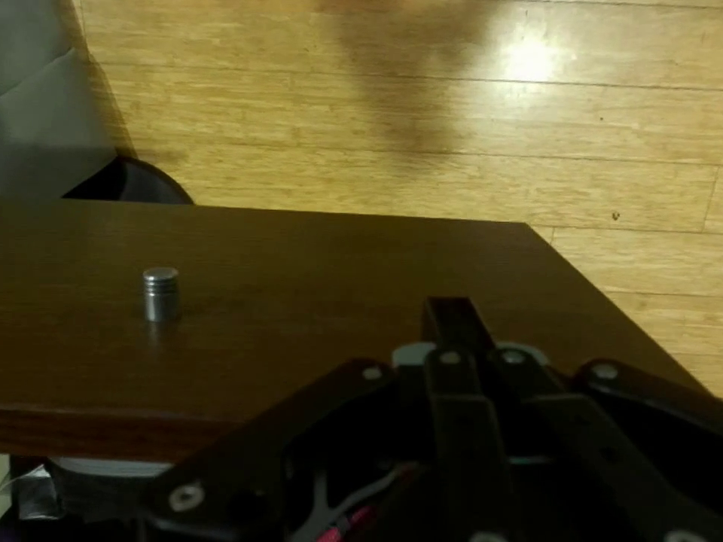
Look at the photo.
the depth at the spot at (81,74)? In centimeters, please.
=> ~99.6 cm
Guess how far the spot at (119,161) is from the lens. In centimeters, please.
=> ~105.2 cm
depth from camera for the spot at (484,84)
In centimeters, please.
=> ~104.7 cm
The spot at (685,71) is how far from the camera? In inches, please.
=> ~41.2 in
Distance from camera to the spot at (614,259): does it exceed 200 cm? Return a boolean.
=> false
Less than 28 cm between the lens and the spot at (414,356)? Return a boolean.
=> true
